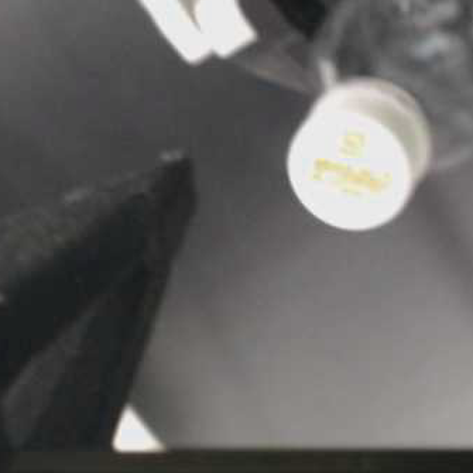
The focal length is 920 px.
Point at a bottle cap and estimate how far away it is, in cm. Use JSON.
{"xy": [356, 156], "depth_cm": 21.5}
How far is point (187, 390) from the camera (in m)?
0.485
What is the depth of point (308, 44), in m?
0.313
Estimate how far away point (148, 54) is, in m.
0.422
